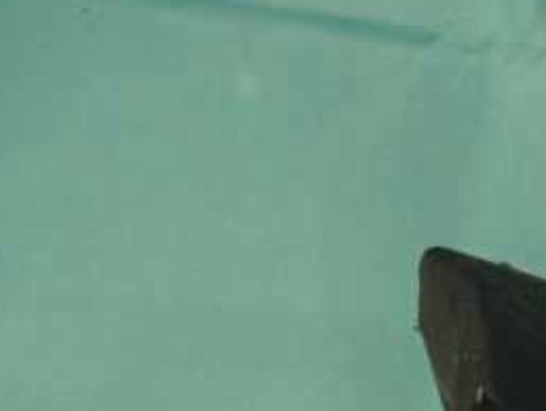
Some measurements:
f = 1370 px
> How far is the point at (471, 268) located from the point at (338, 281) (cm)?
It's about 23.9 centimeters.
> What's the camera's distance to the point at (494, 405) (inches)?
Roughly 5.4 inches.
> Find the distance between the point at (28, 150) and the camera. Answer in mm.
The point at (28, 150) sits about 369 millimeters away.
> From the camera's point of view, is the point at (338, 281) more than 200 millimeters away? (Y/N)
Y.
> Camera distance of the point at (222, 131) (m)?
It's about 0.369 meters away.
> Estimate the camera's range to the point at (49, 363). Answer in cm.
Estimated at 38.7 centimeters.
